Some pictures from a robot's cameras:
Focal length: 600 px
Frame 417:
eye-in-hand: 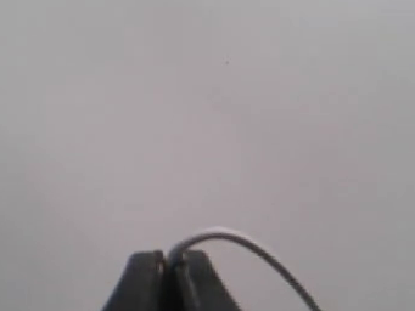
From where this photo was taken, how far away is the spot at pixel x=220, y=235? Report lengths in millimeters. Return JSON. {"result_mm": 690}
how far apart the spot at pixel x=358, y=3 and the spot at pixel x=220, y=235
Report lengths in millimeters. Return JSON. {"result_mm": 338}
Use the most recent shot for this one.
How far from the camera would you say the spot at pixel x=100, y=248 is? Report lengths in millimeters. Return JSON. {"result_mm": 619}
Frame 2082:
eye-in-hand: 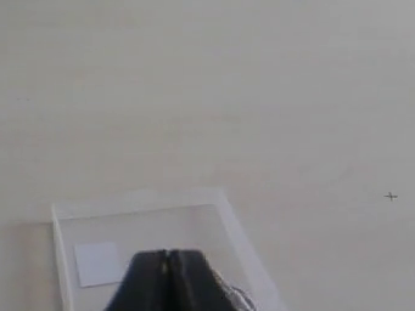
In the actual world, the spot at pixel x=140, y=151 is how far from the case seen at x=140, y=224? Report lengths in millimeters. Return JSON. {"result_mm": 75}
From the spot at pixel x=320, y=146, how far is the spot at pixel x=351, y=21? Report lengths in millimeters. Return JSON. {"result_mm": 256}
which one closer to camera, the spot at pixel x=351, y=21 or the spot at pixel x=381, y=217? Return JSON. {"result": "spot at pixel x=381, y=217"}
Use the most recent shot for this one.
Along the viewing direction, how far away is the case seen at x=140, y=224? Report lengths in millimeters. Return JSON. {"result_mm": 374}
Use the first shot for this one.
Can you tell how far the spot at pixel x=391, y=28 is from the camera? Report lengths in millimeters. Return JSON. {"result_mm": 791}
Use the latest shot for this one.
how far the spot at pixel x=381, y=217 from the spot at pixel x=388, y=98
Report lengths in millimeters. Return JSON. {"result_mm": 166}
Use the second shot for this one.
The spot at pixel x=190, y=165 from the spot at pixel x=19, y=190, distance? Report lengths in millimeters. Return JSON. {"result_mm": 120}
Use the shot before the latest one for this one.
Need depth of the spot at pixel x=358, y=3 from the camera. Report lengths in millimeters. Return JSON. {"result_mm": 764}
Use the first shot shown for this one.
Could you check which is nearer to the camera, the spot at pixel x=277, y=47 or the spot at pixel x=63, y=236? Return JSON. {"result": "spot at pixel x=63, y=236"}
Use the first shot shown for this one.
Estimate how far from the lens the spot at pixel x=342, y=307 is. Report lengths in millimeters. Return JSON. {"result_mm": 785}
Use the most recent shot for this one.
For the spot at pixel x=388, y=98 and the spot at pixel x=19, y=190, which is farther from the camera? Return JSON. {"result": "spot at pixel x=388, y=98"}
